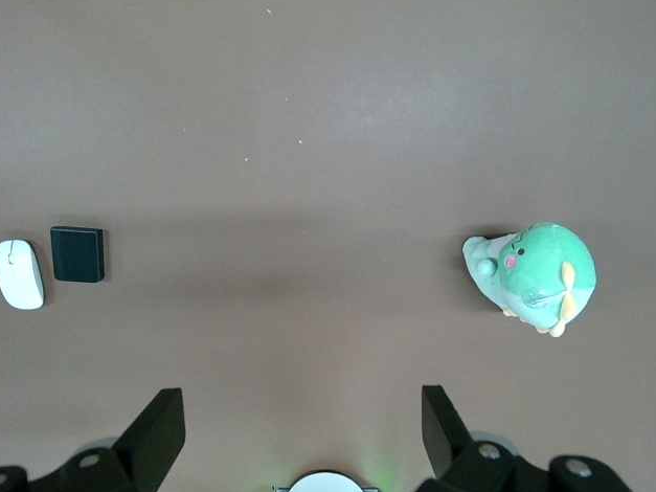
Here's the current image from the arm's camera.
Operator: If I'm looking through this camera, how far away is the surface at (362, 456)?
A. 304.3 cm B. 70.2 cm C. 114.5 cm D. 186.6 cm
Robot: B
Operator: The surface at (569, 181) is how far from the camera?
A. 122.1 cm B. 59.2 cm
Robot: B
Operator: How far off is the surface at (362, 456) from the surface at (362, 424)?
A. 13.9 cm B. 9.5 cm C. 6.6 cm
Robot: C
